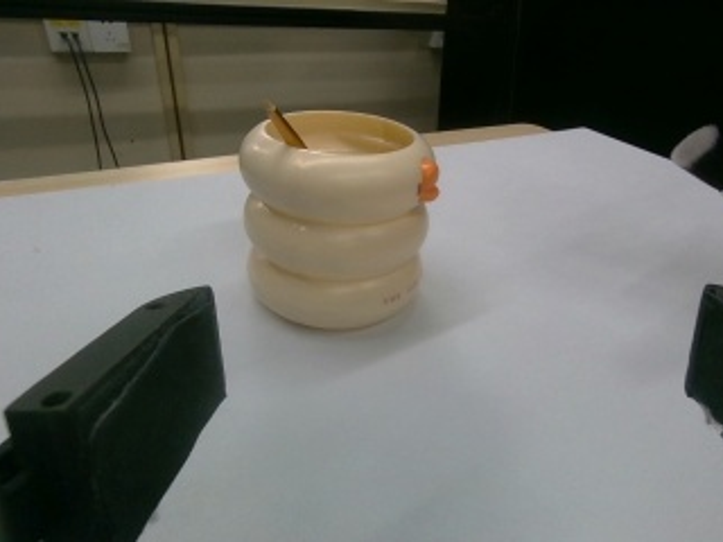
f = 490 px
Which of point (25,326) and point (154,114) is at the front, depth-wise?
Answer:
point (25,326)
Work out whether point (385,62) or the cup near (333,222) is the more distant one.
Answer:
point (385,62)
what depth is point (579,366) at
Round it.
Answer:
~26 cm
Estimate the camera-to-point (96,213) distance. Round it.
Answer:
~38 cm
